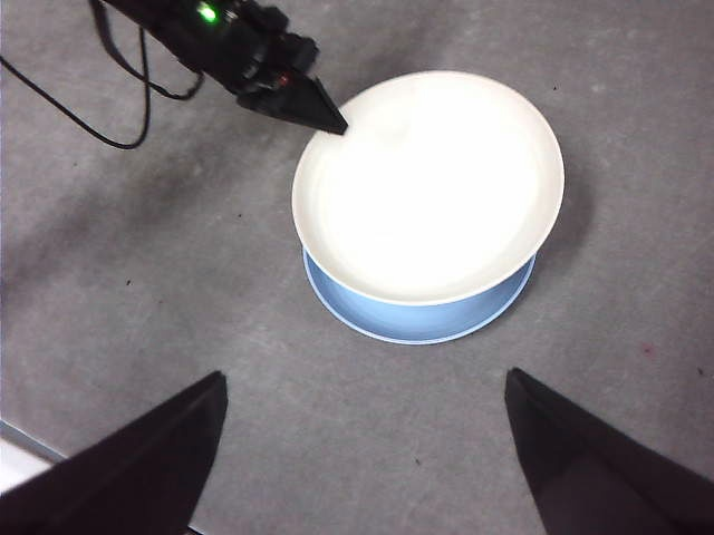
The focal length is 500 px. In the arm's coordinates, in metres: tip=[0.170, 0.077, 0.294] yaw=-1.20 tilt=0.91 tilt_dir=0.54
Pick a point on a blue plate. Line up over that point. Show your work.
Blue plate: pixel (417, 317)
Spot straight below the gripper: (442, 501)
Gap right in the image: about -0.010 m
Gap up in the image: about 0.136 m
Image right, in the arm's axes = (cos(yaw), sin(yaw)) = (cos(-1.20), sin(-1.20)) = (0.362, -0.932)
Image up, in the arm's axes = (-sin(yaw), cos(yaw)) = (0.932, 0.362)
Move = gap right * image right + gap up * image up = -0.010 * (0.362, -0.932) + 0.136 * (0.932, 0.362) = (0.123, 0.059) m
Target = tip + move = (0.170, 0.077) + (0.123, 0.059) = (0.293, 0.136) m
Length of the move = sqrt(0.123^2 + 0.059^2) = 0.136 m
Already lined up (within 0.02 m)? 0.136 >= 0.02, so no
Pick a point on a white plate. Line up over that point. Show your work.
White plate: pixel (430, 183)
Spot straight below the gripper: (442, 501)
Gap right in the image: about 0.009 m, after correcting for the viewing angle (in raw pixels, the point is left of the landing spot)
Gap up in the image: about 0.235 m
Image right, in the arm's axes = (cos(yaw), sin(yaw)) = (cos(-1.20), sin(-1.20)) = (0.362, -0.932)
Image up, in the arm's axes = (-sin(yaw), cos(yaw)) = (0.932, 0.362)
Move = gap right * image right + gap up * image up = 0.009 * (0.362, -0.932) + 0.235 * (0.932, 0.362) = (0.222, 0.077) m
Target = tip + move = (0.170, 0.077) + (0.222, 0.077) = (0.392, 0.154) m
Length of the move = sqrt(0.222^2 + 0.077^2) = 0.235 m
Already lined up (within 0.02 m)? 0.235 >= 0.02, so no
